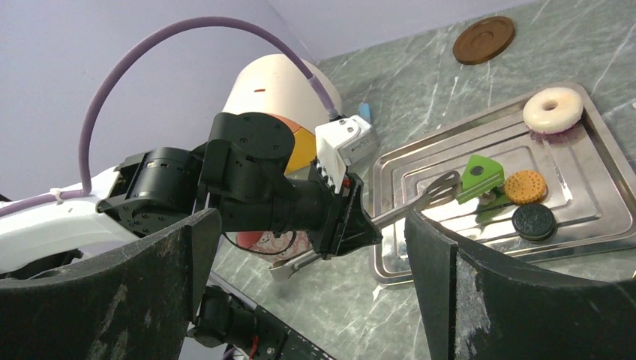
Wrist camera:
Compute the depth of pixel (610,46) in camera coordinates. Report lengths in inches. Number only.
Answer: 18.2
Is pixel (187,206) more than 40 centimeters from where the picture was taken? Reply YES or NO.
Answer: NO
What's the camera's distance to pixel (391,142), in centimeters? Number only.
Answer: 65.1
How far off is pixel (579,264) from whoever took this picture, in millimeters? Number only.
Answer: 362
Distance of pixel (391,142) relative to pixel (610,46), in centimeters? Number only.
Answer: 35.6
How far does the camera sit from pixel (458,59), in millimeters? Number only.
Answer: 635
